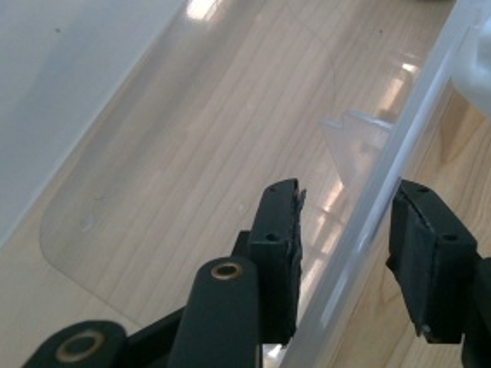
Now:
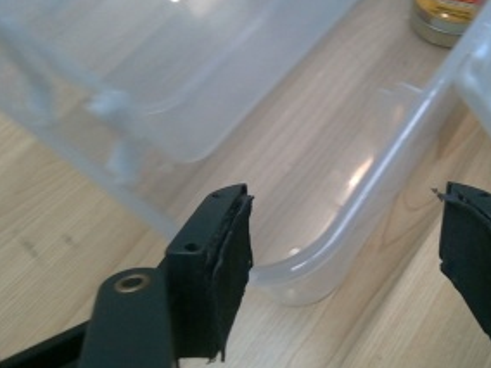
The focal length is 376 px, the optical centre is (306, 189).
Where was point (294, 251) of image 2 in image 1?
hidden
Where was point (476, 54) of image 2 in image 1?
[485, 28]
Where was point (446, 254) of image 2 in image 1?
on the gripper
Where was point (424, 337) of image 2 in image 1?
out of view
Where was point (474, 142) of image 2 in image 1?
[490, 132]
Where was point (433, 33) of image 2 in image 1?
out of view
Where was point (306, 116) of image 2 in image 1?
[259, 129]
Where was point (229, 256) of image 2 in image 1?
on the gripper
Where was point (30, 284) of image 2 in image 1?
out of view
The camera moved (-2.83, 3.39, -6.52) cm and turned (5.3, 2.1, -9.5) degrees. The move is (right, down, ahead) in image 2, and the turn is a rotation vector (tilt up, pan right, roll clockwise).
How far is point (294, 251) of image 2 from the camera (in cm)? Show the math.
In image 1: hidden, so can't triangulate
Estimated depth ≈ 22.4 cm
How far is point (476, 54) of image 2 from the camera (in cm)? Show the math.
In image 1: (485, 28)
Lens distortion: small
With the camera's turn undone = (485, 28) rotated by (-5.3, -2.1, 9.5) degrees = (483, 99)
Parallax in y = 99 − 54 = 45 px
Pixels from centre = 99 − 189 = -90 px
Depth = (focal length × move down − pixels from centre × move ahead) / parallax = (376 × 3.39 − (-90) × (-6.52)) / 45 = (1274.64 − 586.8) / 45 = 687.84 / 45 = 15.3 cm
